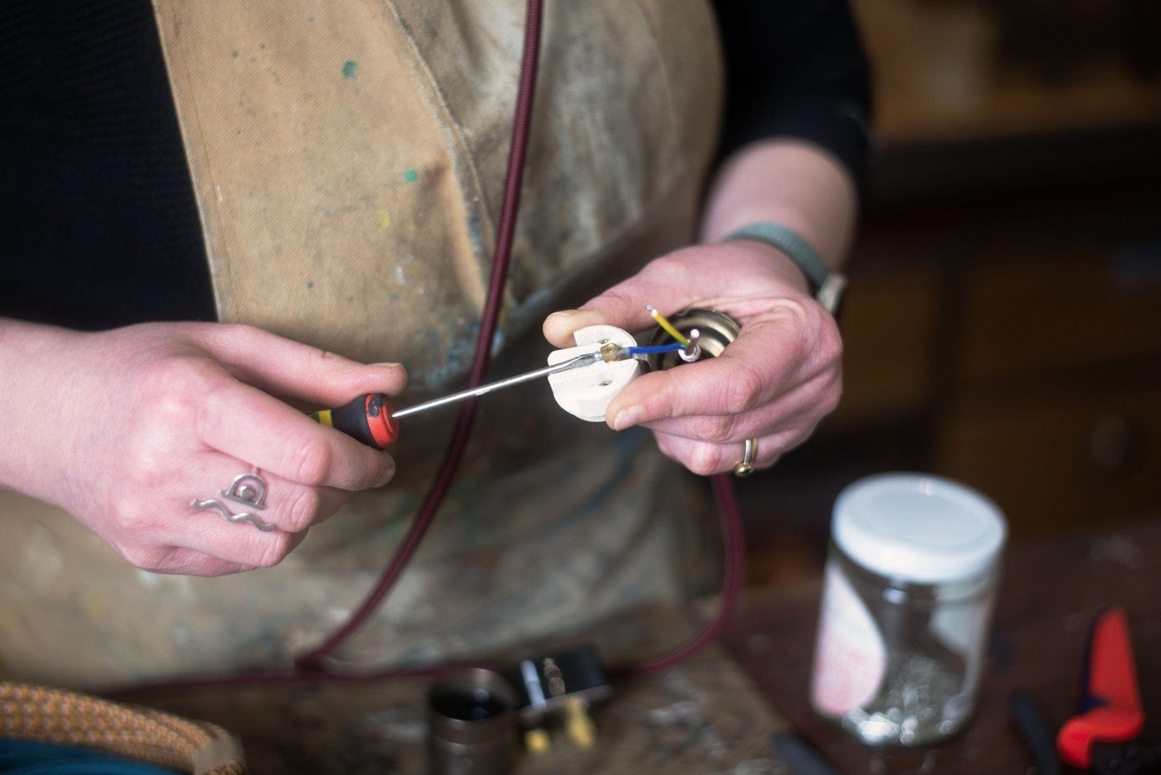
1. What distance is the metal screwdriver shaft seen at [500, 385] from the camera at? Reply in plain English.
The metal screwdriver shaft seen at [500, 385] is at a depth of 18.3 inches.
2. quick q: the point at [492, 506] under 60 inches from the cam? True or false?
True.
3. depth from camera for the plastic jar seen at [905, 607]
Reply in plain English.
From the look of it, the plastic jar seen at [905, 607] is 21.6 inches from the camera.
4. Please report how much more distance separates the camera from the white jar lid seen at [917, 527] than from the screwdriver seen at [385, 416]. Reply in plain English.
The white jar lid seen at [917, 527] sits deeper in the scene than the screwdriver seen at [385, 416], by 3.8 inches.
